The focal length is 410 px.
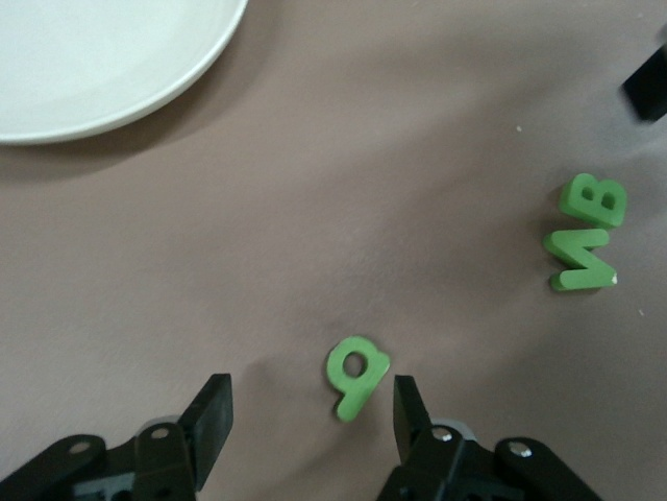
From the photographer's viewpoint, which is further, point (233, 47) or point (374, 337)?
point (233, 47)

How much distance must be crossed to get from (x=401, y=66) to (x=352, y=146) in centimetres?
5.8

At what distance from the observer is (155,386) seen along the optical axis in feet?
0.54

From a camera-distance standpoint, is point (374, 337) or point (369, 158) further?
point (369, 158)

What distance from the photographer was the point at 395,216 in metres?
0.20

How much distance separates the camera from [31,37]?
0.19 m

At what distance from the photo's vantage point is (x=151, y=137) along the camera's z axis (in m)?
0.19

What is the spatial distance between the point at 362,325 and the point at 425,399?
1.69 inches

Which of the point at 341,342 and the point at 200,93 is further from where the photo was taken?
the point at 200,93

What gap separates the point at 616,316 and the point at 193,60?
0.24m

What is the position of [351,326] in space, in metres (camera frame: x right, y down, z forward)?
(0.007, 0.032, 0.182)

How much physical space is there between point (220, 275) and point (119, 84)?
0.10m

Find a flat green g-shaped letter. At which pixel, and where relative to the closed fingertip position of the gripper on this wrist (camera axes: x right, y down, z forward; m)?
(355, 373), offset (0.019, -0.011, 0.012)

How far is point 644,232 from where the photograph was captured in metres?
0.21

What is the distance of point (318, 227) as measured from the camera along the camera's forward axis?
19.2cm

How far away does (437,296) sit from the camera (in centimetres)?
19.1

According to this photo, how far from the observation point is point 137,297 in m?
0.17

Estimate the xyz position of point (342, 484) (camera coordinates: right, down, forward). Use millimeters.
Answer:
(2, 95, 166)
